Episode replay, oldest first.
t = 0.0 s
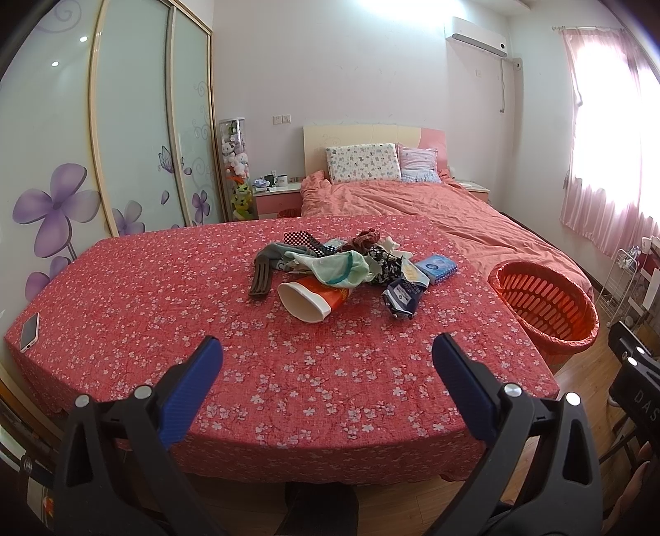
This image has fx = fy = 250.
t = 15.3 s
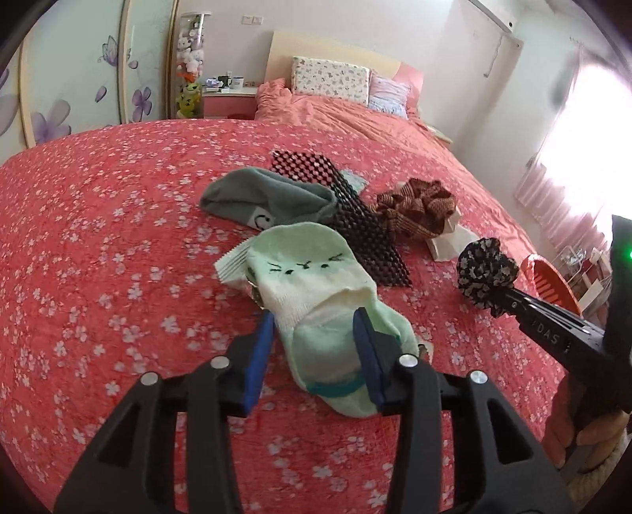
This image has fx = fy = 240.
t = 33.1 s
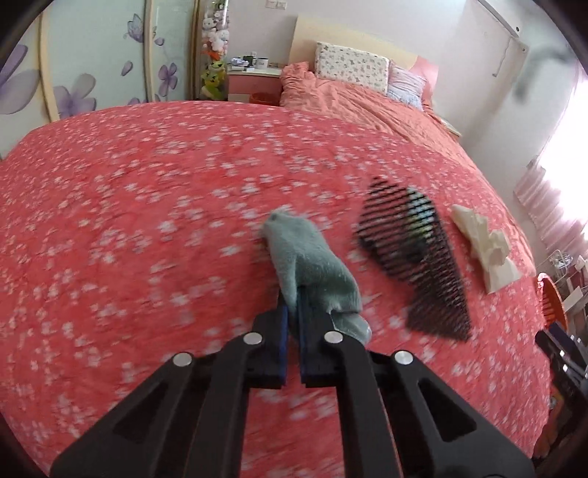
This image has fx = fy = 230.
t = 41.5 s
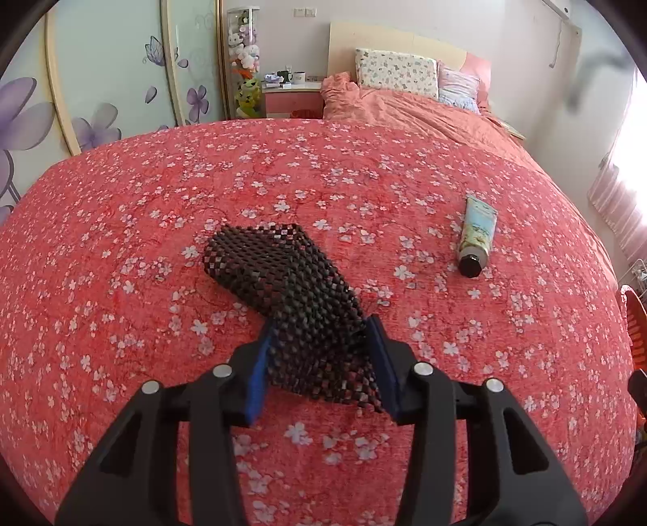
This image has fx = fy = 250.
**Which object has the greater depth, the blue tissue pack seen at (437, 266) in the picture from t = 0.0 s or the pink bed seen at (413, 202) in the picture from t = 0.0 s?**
the pink bed

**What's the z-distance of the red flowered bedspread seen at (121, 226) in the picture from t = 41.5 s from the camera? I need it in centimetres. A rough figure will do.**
17 centimeters

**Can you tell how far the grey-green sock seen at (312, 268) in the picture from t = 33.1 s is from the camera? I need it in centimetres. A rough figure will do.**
11 centimeters

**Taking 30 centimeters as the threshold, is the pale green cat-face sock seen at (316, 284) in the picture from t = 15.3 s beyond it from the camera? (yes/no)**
no

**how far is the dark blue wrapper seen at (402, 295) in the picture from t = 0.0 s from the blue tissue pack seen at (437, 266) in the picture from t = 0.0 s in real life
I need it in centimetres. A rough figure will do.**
12 centimeters

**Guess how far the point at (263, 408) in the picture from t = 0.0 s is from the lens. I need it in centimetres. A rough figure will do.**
21 centimeters

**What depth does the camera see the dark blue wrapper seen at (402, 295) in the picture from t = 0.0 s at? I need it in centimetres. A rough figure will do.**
32 centimeters

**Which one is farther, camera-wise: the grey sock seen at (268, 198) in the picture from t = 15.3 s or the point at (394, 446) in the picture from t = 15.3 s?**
the grey sock seen at (268, 198) in the picture from t = 15.3 s

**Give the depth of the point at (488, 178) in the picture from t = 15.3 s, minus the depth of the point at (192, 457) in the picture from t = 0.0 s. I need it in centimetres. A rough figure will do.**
196 centimeters

